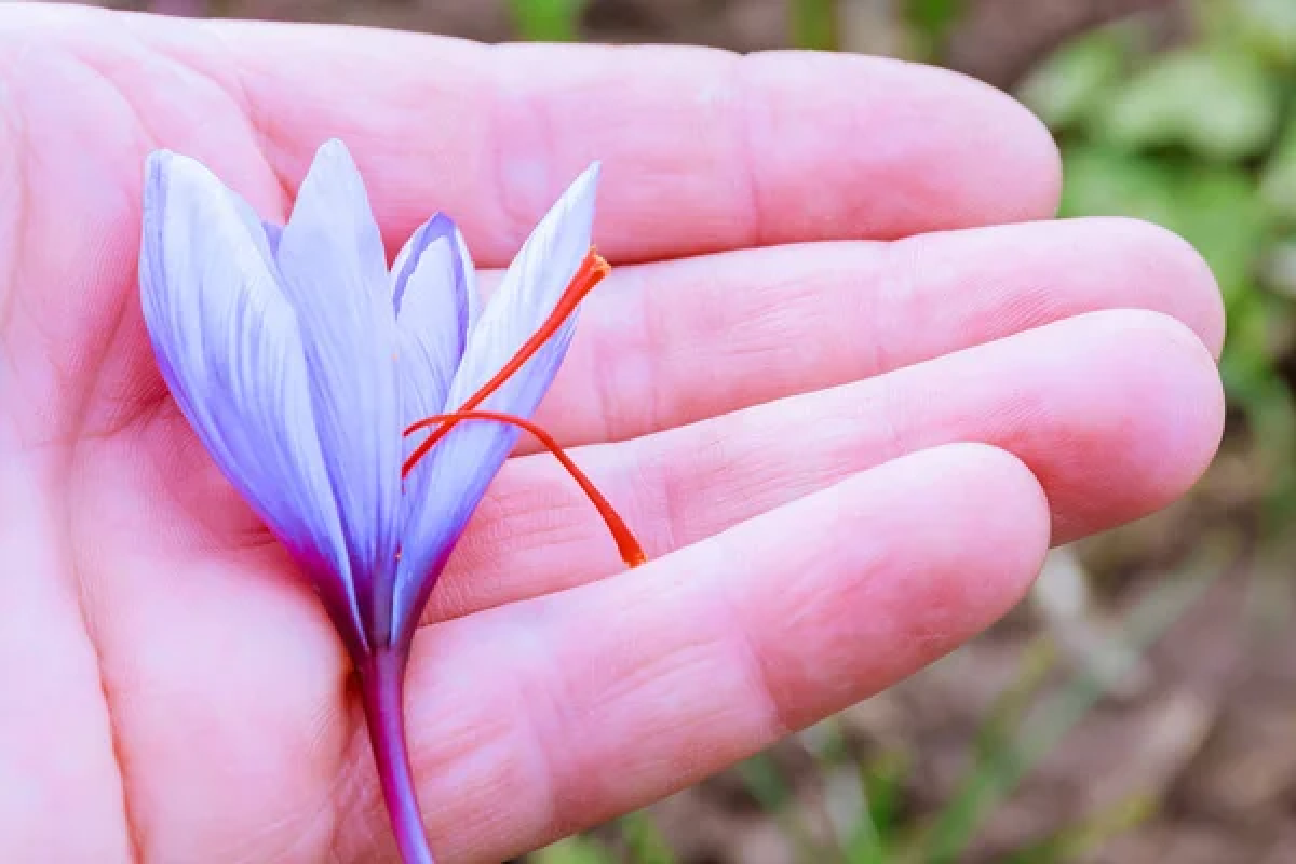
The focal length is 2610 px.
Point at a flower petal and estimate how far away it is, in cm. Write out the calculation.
Position in the image: (351, 366)
Edge pixels: (325, 145), (381, 642)
Size in the image = sqrt((381 - 325)^2 + (642 - 145)^2) = 500 px
Physical size: about 3.8 cm
Depth = focal length * physical size / size in the image = 2610 * 3.8 / 500 = 19.8 cm
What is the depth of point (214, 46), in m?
0.227
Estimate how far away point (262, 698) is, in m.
0.193
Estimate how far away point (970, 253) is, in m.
0.215
